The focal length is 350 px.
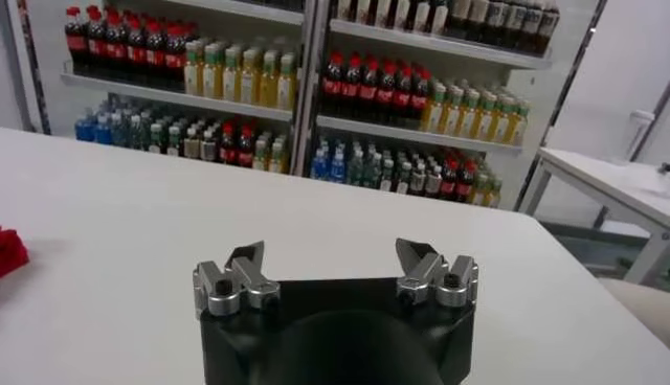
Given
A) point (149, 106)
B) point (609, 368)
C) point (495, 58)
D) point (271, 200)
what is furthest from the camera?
point (149, 106)

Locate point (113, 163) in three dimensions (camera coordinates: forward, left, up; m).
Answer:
(0.580, 0.380, 0.055)

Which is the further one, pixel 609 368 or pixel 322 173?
pixel 322 173

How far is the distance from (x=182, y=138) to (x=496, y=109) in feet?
4.329

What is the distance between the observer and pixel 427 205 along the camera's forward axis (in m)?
0.639

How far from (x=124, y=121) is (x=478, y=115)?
146.5 cm

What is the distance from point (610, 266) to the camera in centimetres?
217.7

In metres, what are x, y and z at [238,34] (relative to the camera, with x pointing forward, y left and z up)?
(1.567, 0.457, 0.738)

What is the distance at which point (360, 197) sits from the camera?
0.624 m

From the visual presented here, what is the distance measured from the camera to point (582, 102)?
6.475ft

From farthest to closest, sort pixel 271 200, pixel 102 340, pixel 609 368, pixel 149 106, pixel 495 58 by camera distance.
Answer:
pixel 149 106
pixel 495 58
pixel 271 200
pixel 609 368
pixel 102 340

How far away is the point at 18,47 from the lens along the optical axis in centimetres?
184.5

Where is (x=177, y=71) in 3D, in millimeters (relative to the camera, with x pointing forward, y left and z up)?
(1343, 629, 486)

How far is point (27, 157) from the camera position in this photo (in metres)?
0.549

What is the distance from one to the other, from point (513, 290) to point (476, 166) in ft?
4.036

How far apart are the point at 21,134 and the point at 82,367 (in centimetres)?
56.0

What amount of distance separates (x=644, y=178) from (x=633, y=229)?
168.1cm

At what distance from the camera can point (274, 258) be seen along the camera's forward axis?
0.430 metres

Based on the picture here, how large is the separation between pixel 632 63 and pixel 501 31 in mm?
1133

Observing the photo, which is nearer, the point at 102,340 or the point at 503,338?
the point at 102,340

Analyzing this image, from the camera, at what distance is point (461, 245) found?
20.97 inches

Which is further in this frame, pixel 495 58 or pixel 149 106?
pixel 149 106

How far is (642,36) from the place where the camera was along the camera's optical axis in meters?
1.820
